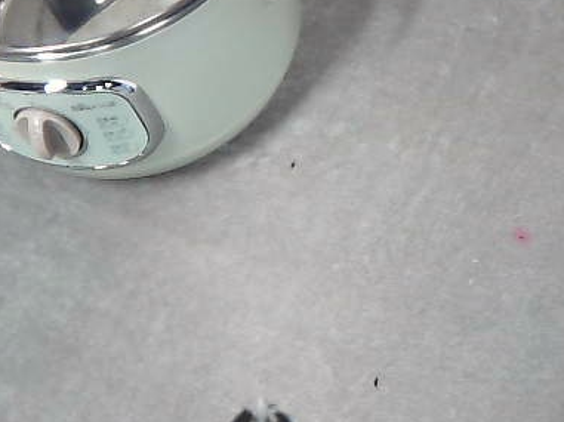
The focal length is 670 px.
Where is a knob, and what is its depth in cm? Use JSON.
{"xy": [54, 138], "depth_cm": 39.1}
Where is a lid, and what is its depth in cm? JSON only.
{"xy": [11, 0], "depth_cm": 46.2}
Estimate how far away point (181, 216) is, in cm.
46.0
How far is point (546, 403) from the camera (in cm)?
38.2
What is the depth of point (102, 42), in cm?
34.7
